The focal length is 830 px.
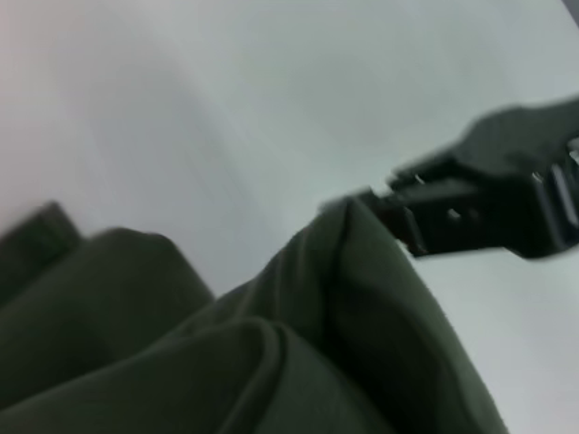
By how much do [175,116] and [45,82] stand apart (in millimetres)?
53

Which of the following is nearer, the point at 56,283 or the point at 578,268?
the point at 56,283

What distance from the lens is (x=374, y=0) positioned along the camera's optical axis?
44.3cm

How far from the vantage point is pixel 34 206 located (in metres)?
0.299

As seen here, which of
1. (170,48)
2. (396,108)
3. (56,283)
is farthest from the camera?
(396,108)

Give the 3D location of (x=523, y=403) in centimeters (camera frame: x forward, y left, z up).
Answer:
(41.1, -11.6, -9.2)

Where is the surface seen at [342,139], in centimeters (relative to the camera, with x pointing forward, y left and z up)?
(39.6, -2.5, 3.7)

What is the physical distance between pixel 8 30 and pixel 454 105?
0.239 metres

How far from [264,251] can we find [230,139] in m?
0.051

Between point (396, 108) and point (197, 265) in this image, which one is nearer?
point (197, 265)

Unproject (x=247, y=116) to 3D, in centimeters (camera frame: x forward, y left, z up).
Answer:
(36.7, 1.8, 4.4)

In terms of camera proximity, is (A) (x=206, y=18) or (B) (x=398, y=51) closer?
(A) (x=206, y=18)

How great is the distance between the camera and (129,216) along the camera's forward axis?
319 millimetres

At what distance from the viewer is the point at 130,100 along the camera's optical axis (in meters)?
0.335

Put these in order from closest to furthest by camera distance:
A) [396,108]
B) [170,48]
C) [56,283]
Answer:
[56,283]
[170,48]
[396,108]

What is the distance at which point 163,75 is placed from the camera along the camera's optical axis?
13.72 inches

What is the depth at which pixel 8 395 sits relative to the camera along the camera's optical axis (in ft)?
0.890

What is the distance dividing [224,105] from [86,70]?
6.1 centimetres

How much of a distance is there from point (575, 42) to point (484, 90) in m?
0.120

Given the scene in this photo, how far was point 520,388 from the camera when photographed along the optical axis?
16.25 inches

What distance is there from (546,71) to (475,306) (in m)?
0.188

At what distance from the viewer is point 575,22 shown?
1.937 feet

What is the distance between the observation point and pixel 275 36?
393 mm
